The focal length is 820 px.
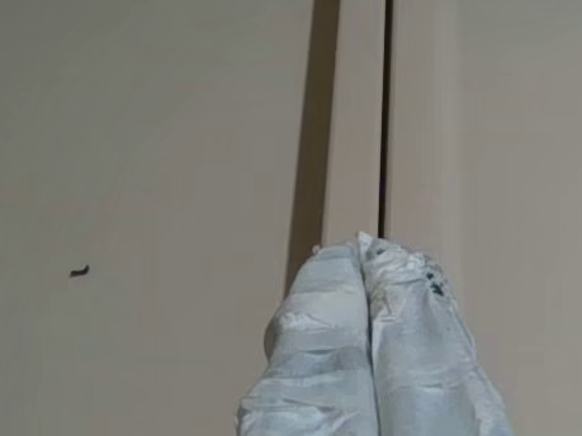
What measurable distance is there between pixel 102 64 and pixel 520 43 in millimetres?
150

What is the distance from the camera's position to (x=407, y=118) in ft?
0.90

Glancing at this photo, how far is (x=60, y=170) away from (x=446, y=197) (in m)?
0.13

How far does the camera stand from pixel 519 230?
0.835 feet

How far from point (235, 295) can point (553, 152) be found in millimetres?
115

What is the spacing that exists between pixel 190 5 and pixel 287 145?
76 millimetres

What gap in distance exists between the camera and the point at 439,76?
11.45 inches

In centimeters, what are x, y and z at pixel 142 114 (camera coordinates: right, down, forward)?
(-5.1, -3.5, 28.7)

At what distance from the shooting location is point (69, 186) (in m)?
0.27

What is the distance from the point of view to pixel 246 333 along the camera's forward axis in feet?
0.78

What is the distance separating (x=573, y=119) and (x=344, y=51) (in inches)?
3.18

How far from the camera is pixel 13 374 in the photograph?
0.23 m

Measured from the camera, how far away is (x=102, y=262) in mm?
253

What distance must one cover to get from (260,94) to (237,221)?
53 mm

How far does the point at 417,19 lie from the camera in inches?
11.74

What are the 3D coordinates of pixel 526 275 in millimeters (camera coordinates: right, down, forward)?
(71, 18, 245)

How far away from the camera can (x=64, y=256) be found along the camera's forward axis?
25.5 cm

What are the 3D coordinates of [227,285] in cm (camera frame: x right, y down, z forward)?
(-1.9, 2.1, 24.8)
